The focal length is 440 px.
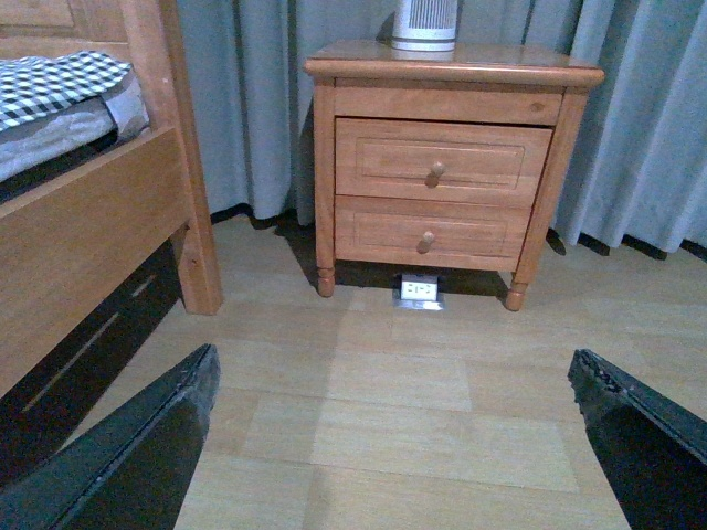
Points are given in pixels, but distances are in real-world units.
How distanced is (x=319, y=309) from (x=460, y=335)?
30.2cm

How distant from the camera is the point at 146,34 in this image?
0.62m

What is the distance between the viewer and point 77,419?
685 millimetres

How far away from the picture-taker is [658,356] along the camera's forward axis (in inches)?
33.65

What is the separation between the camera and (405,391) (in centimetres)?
77.1

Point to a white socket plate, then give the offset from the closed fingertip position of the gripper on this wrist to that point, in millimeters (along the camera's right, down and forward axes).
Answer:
[419, 289], offset (142, 21, 908)

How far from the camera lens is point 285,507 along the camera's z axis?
59.2 centimetres

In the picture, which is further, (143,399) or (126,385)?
(126,385)

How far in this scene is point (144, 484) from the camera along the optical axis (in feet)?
0.24

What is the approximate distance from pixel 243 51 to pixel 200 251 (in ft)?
1.57

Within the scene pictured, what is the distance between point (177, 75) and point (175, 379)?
0.71 m

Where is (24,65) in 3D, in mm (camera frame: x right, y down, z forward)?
(-440, -276, 586)

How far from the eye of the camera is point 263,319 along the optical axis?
0.94 m

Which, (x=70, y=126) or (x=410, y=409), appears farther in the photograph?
(x=410, y=409)

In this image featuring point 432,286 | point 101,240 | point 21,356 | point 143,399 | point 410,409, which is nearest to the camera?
point 143,399

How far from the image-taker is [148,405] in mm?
77

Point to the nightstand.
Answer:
[453,66]

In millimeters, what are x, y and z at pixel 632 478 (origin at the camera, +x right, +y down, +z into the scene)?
(52, 39, 82)

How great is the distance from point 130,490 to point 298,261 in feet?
3.52
